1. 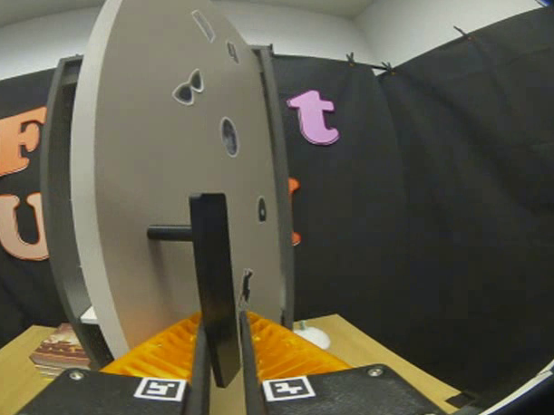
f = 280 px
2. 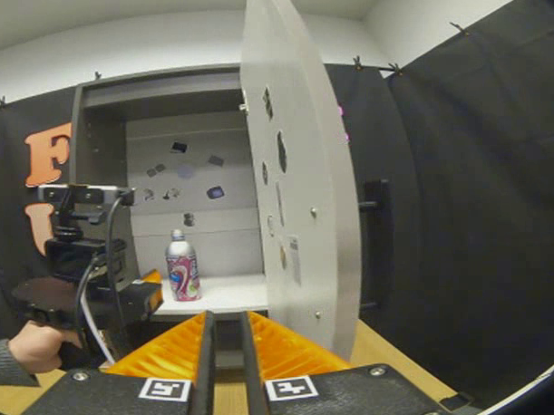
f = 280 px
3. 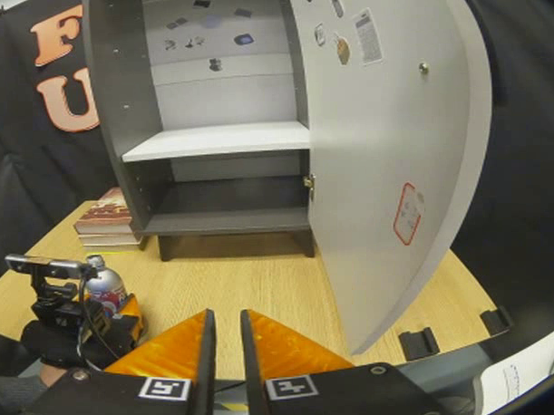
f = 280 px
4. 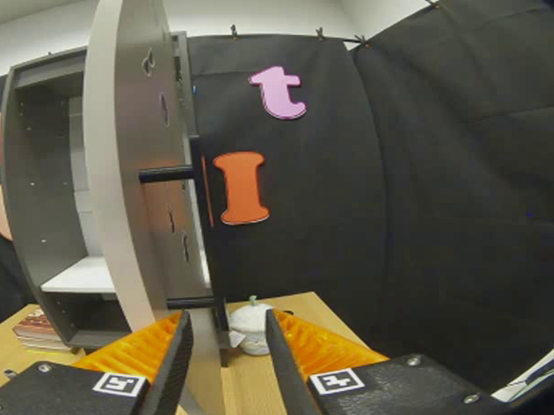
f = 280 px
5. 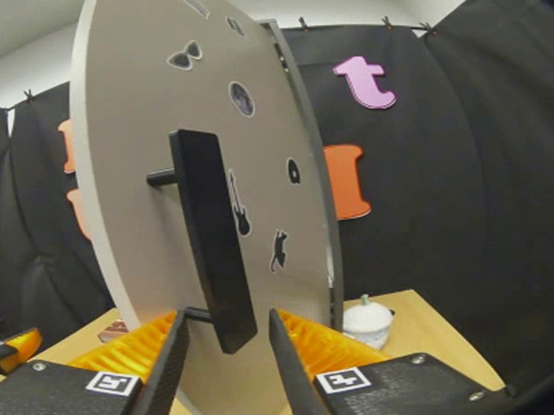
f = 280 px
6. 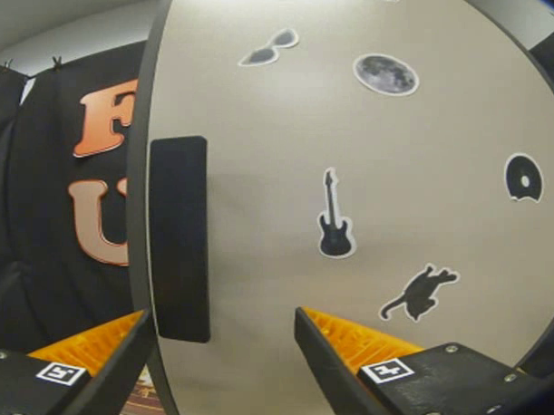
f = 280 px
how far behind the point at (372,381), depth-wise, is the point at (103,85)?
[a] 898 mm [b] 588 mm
[b]
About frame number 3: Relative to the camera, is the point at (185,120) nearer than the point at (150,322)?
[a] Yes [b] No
[b]
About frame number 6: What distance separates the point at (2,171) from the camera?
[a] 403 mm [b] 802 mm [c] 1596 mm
[a]
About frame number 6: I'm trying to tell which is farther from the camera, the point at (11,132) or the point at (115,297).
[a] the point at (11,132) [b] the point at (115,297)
[b]
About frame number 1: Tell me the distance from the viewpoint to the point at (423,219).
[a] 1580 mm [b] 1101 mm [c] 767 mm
[b]
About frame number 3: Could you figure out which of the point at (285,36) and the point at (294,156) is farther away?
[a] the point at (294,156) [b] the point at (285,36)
[a]
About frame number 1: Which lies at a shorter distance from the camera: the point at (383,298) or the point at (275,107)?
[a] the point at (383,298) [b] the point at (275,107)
[b]
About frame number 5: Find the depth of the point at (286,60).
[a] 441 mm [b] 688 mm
[a]
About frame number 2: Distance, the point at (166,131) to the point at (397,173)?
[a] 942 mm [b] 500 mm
[a]
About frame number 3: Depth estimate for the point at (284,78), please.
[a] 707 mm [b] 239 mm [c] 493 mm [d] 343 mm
[a]
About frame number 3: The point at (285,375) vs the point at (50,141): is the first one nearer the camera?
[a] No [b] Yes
[b]
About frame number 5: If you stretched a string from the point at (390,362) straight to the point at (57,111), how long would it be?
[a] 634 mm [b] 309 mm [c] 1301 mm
[c]
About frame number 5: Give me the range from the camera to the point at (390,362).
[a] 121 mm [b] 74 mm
[b]
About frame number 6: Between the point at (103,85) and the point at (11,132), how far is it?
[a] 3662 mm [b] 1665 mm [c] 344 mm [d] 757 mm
[c]
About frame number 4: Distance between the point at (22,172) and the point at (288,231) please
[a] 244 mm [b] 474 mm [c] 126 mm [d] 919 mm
[d]
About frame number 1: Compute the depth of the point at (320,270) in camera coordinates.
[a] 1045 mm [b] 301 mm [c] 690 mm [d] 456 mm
[a]
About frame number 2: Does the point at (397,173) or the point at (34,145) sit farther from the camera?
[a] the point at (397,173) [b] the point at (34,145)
[a]
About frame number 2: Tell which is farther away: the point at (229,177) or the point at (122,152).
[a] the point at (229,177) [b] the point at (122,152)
[a]
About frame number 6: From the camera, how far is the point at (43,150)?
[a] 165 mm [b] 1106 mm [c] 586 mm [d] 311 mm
[c]
